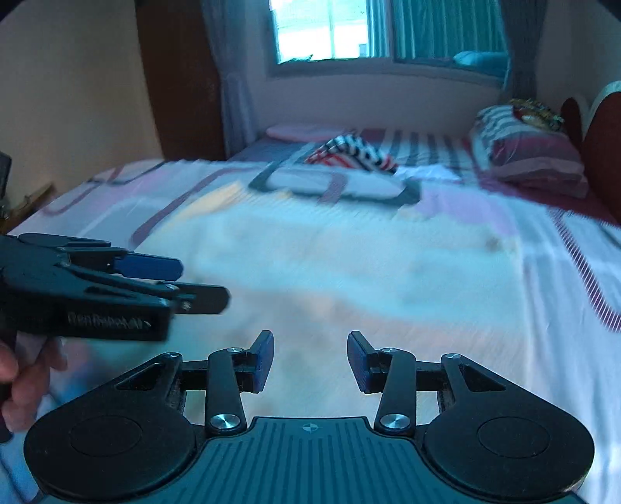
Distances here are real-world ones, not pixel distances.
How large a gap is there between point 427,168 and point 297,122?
3.753 feet

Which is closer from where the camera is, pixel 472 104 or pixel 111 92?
pixel 472 104

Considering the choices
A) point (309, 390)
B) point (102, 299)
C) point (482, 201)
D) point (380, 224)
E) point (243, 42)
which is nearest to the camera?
point (102, 299)

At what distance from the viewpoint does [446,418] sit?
5.4cm

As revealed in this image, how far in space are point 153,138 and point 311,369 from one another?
285.4 centimetres

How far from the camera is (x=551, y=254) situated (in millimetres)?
233

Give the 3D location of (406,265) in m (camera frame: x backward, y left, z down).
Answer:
(-0.234, -0.082, -0.003)

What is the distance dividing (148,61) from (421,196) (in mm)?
2704

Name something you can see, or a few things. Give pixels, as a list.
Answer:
- window [321, 30]

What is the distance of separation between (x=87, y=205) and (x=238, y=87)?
1.651 m

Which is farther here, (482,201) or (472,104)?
(472,104)

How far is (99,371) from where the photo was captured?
17.1cm

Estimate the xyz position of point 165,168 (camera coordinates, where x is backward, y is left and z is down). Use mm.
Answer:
(-548, 312, -219)

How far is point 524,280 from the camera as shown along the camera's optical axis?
0.210 m

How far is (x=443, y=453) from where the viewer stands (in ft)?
0.142

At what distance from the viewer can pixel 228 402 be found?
0.209ft

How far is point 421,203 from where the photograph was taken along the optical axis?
325 mm

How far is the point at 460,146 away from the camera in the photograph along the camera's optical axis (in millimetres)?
1339
